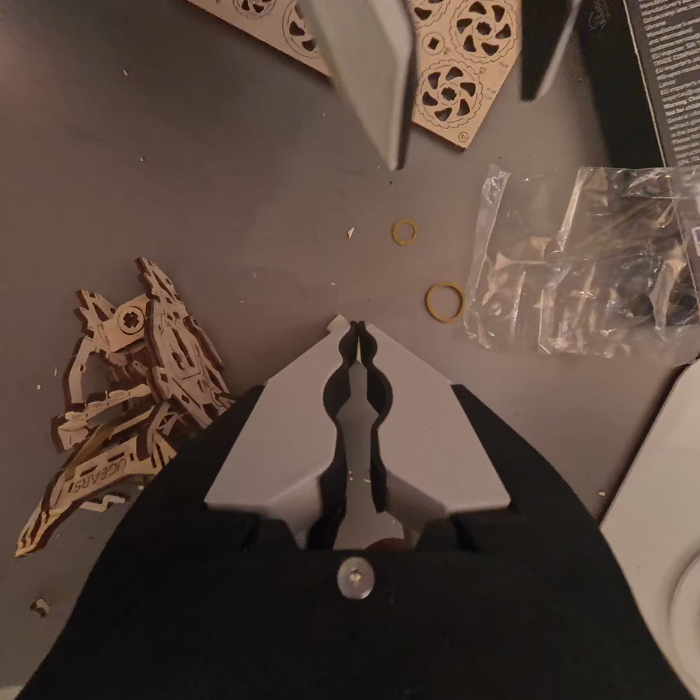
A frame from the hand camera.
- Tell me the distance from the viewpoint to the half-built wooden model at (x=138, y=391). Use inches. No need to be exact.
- From where the picture was taken, the half-built wooden model at (x=138, y=391) is about 5 inches away.
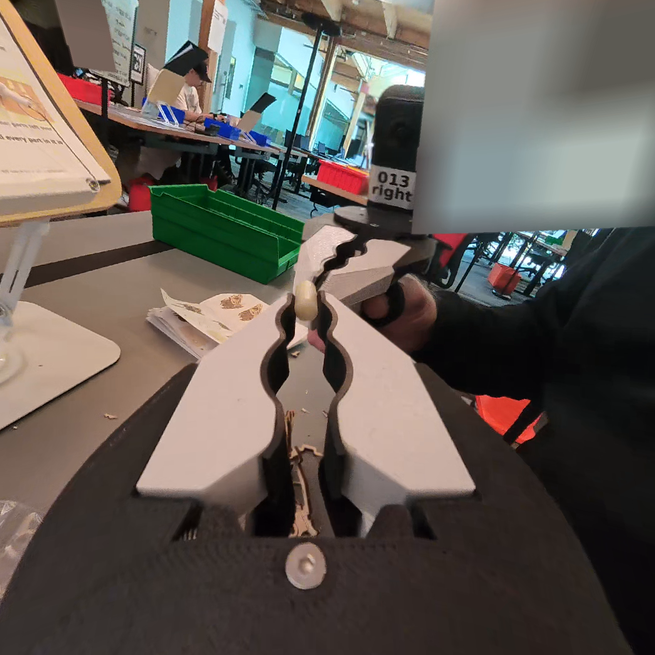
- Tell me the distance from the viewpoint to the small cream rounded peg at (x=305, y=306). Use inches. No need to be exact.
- From where the picture was taken, the small cream rounded peg at (x=305, y=306) is about 5 inches away.
